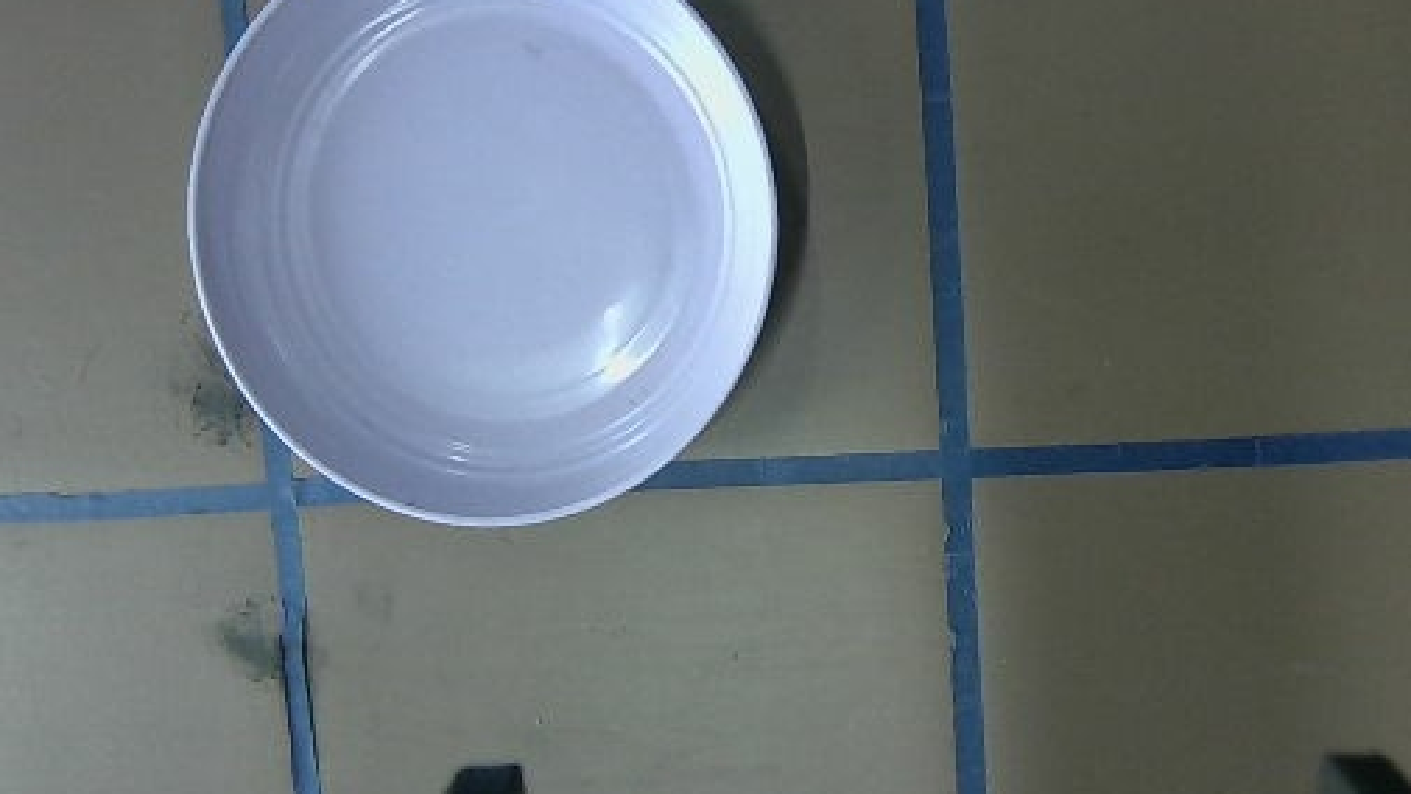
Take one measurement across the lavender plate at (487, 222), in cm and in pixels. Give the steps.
Physical span ≈ 19.7 cm
Edge pixels: (188, 219), (778, 219)
Apparent span = 778 - 188 = 590 px
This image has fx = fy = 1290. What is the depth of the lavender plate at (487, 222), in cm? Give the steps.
Depth = focal length * physical span / apparent span = 1290 * 19.7 / 590 = 43.1 cm
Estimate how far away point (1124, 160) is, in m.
0.418
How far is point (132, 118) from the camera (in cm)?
45.6
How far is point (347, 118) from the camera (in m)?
0.441
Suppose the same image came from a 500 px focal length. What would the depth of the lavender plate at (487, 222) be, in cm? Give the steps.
Depth = focal length * physical span / apparent span = 500 * 19.7 / 590 = 16.7 cm
